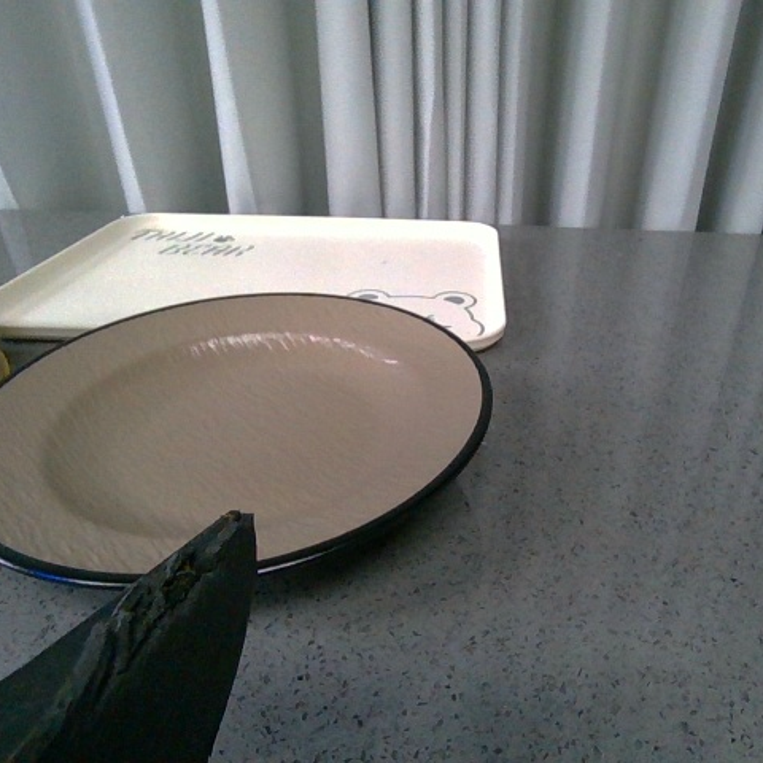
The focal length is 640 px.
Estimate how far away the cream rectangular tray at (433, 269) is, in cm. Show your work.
Actual size ≈ 39.2 cm
Edge pixels: (23, 274), (501, 285)
Size in the image = √((501 − 23)² + (285 − 274)²) = 478 px
Depth = focal length × actual size ÷ size in the image = 640 × 39.2 ÷ 478 = 52.5 cm
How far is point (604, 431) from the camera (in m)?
0.355
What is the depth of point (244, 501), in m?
0.272
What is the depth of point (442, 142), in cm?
65.7
